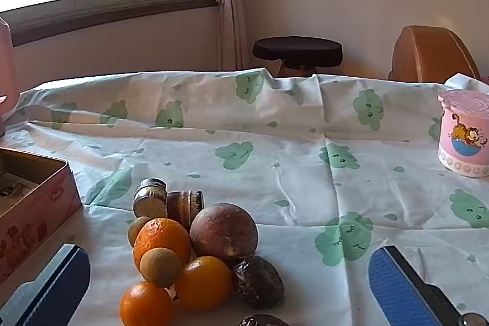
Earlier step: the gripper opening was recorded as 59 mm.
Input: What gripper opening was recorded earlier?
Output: 59 mm
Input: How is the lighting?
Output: The scene is lit by soft, fairly dim indoor light.
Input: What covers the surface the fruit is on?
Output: Tablecloth
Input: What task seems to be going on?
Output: A gripper seems to be reaching toward a pile of fruit to pick something up.
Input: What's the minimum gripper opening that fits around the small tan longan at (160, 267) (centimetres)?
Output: 2.5cm
